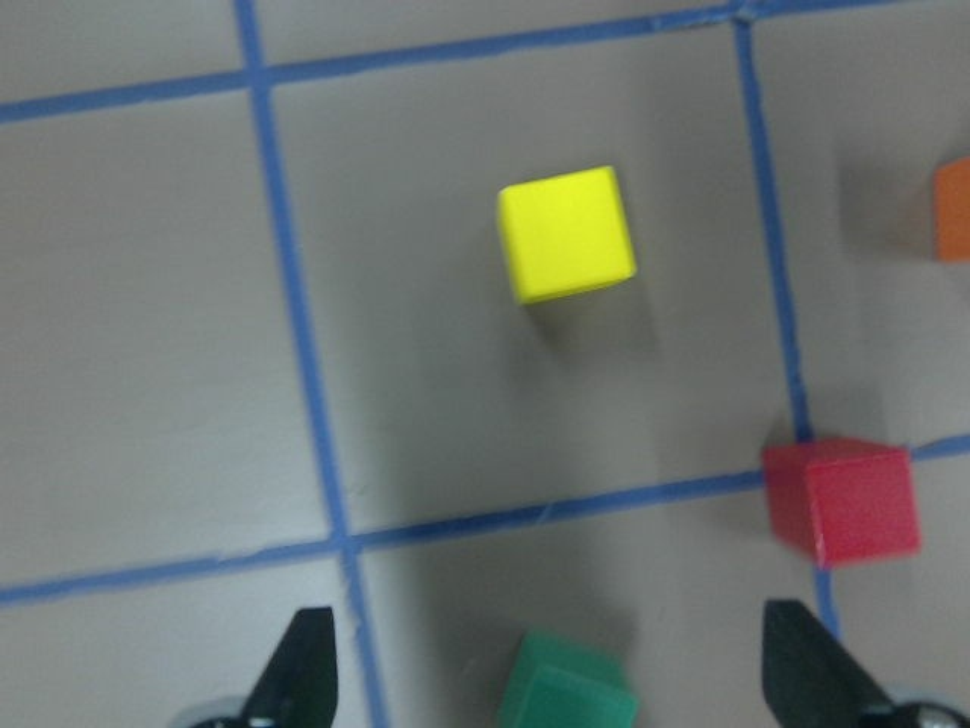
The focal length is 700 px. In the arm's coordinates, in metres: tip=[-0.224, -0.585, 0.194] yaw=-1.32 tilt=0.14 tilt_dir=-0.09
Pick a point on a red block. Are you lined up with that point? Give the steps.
Red block: at (840, 493)
Where the gripper would land: (499, 488)
Error right in the picture ~ 0.150 m
Error up in the picture ~ 0.001 m
Picture right, in the arm's axes = (cos(yaw), sin(yaw)) = (cos(-1.32), sin(-1.32)) = (0.248, -0.969)
Picture up, in the arm's axes = (-sin(yaw), cos(yaw)) = (0.969, 0.248)
Move = error right * picture right + error up * picture up = 0.150 * (0.248, -0.969) + 0.001 * (0.969, 0.248) = (0.038, -0.145) m
New position = tip + move = (-0.224, -0.585) + (0.038, -0.145) = (-0.186, -0.730) m
Distance to move = sqrt(0.038**2 + (-0.145)**2) = 0.150 m
Lined up (within 0.02 m)? 0.150 >= 0.02, so no
